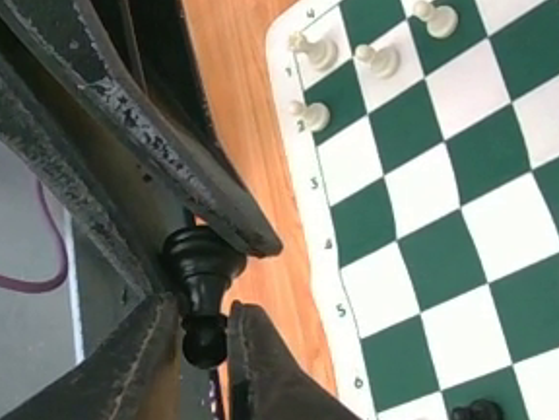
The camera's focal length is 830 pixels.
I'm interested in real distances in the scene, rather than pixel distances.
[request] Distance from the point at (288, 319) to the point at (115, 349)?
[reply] 34.4 centimeters.
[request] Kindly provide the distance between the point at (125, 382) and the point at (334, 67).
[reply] 38.1 centimeters.
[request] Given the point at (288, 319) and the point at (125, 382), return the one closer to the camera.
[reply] The point at (125, 382).
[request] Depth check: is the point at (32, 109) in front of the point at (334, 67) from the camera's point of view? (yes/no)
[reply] Yes.
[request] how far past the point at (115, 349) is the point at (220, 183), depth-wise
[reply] 3.5 centimeters.
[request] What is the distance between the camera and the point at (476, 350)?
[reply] 37.0 centimeters.
